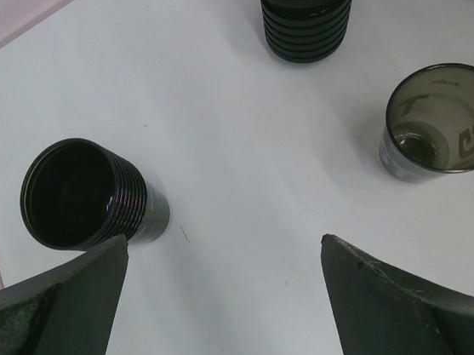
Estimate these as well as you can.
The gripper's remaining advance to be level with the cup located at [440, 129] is 0.171 m.
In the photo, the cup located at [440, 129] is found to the right of the gripper.
